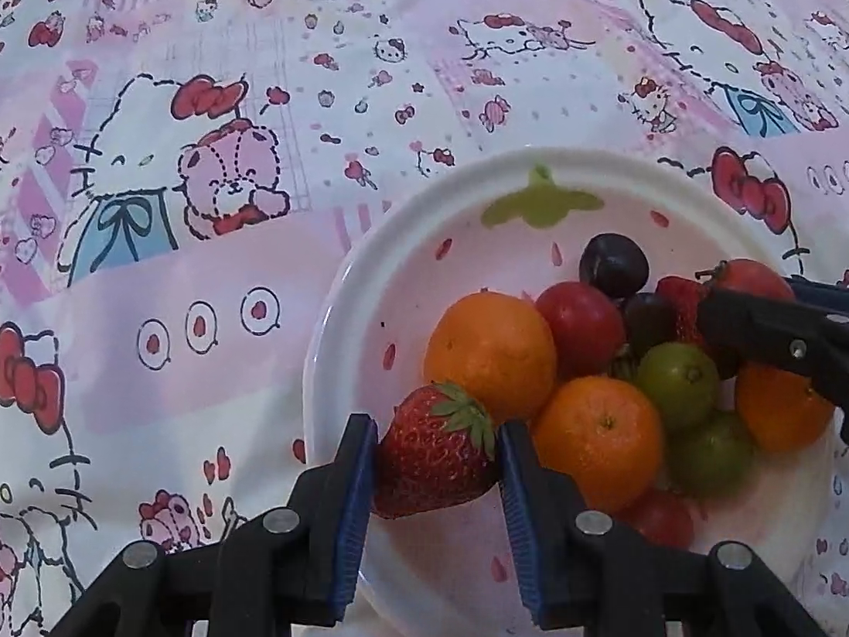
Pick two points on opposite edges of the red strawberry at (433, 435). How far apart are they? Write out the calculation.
Real size ≈ 3.1 cm
Opposite edges: (432, 383), (436, 509)
Size in pixels = √((436 - 432)² + (509 - 383)²) = 126 px
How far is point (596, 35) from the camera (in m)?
0.230
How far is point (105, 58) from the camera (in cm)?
20.7
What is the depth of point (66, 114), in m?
0.183
